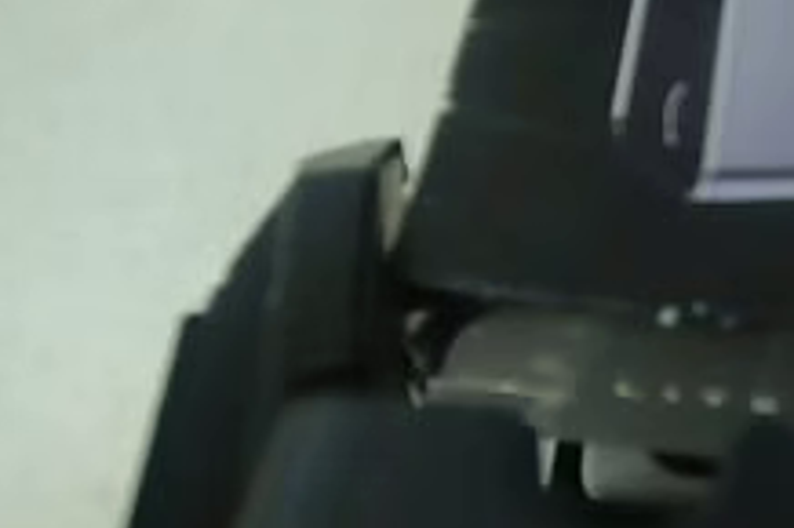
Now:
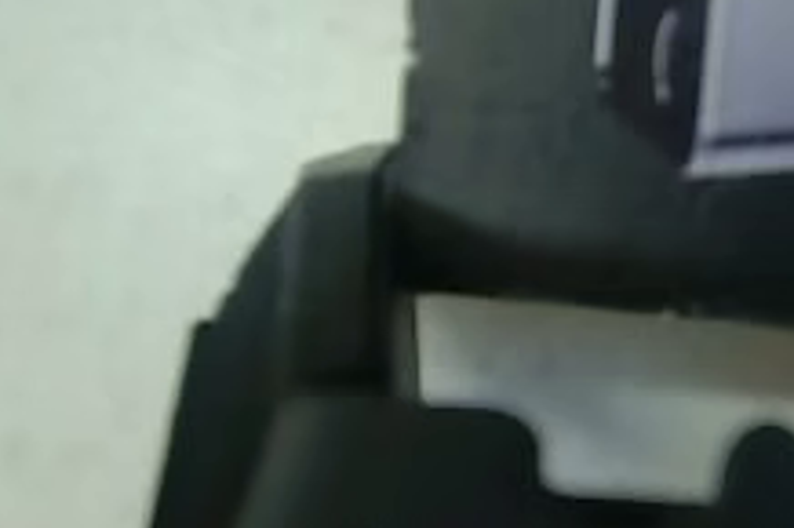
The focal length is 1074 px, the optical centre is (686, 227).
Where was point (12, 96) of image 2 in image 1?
[117, 378]
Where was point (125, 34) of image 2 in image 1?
hidden
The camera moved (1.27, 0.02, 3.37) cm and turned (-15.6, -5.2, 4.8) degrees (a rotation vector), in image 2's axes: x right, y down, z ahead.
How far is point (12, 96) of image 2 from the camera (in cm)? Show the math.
Same point in image 1: (117, 378)
Lens distortion: small
Corrected for the turn = (117, 378) rotated by (15.6, 5.2, -4.8) degrees = (242, 125)
Shift in x = 242 - 12 = 230 px
Pixels from centre = 242 - 686 = -444 px
Depth = (focal length * move right - pixels from centre * move ahead) / shift = (1074 * 1.27 - (-444) * 3.37) / 230 = (1363.98 - (-1496.28)) / 230 = 2860.26 / 230 = 12.4 cm
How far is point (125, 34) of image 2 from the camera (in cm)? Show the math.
Same point in image 1: hidden, so can't triangulate
Depth by eye ~ 12.4 cm
